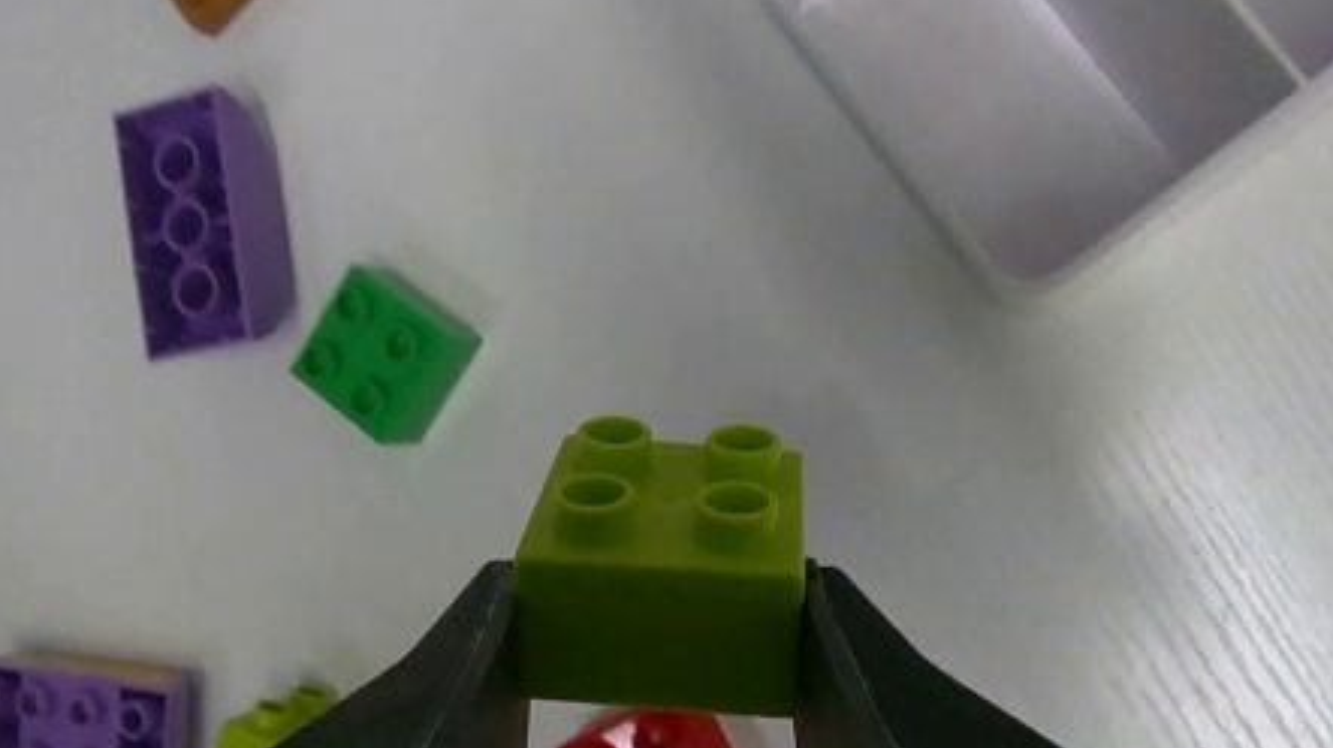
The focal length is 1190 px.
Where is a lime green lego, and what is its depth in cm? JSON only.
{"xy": [664, 562], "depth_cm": 12.7}
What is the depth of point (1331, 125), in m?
0.240
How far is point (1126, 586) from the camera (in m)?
0.252
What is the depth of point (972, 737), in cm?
9.1
